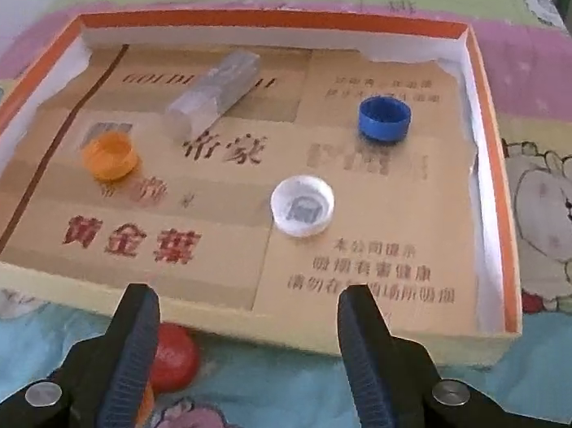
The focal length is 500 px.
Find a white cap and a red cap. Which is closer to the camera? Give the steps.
White cap: pixel (301, 205), depth ~ 24.6 cm
Red cap: pixel (176, 357), depth ~ 19.5 cm
Depths: 19.5 < 24.6
Closer to the camera: red cap
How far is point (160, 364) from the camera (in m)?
0.19
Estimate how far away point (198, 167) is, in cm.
28.0
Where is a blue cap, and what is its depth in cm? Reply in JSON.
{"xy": [383, 119], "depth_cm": 28.9}
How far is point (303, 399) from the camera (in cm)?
18.8
